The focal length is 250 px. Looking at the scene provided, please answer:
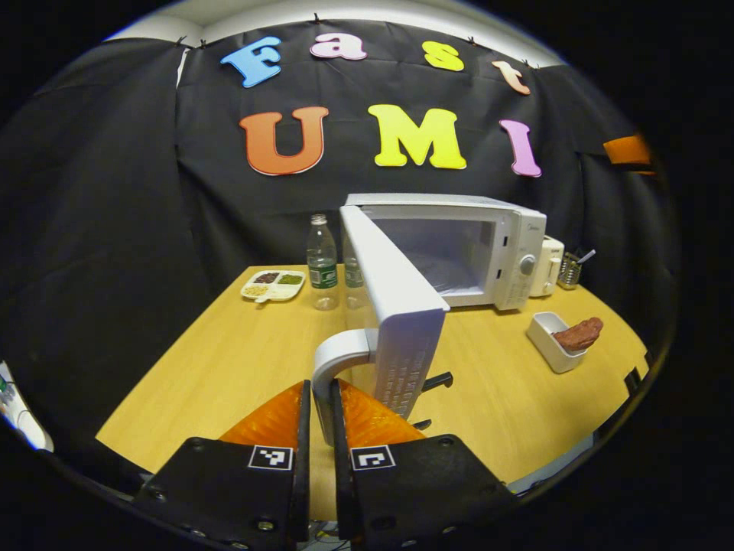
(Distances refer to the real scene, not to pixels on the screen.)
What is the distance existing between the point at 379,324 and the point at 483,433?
0.27 metres

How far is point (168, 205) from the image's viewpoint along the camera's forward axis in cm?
55.6

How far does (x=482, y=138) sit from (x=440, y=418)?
1.00 m

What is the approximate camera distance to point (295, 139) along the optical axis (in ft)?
2.18

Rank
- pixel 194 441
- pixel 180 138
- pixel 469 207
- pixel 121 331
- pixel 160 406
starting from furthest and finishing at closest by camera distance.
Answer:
pixel 180 138, pixel 121 331, pixel 469 207, pixel 160 406, pixel 194 441

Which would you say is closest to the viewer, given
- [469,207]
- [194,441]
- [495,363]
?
[194,441]

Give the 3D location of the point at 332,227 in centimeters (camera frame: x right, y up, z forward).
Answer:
(-11.1, 17.9, 78.3)

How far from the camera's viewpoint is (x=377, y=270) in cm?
13.8

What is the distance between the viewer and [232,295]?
54.8 cm

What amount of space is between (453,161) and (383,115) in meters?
0.31

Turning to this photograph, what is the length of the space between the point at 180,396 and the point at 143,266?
1.811 feet

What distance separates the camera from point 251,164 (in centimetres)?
65.9

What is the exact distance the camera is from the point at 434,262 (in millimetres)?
606

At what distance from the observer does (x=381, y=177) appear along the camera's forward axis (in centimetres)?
76.4

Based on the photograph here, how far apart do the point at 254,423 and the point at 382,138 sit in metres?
0.88

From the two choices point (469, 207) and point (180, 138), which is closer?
point (469, 207)

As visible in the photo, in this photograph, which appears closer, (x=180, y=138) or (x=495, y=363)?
(x=495, y=363)

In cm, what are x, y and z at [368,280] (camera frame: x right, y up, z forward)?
(0.1, -0.3, 13.0)

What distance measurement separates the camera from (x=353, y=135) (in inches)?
27.46

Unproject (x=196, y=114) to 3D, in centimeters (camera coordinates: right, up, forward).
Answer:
(-56.7, 67.2, 52.1)

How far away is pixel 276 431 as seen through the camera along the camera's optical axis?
3.15 inches

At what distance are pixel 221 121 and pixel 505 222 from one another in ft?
2.97

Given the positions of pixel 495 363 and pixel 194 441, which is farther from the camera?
pixel 495 363
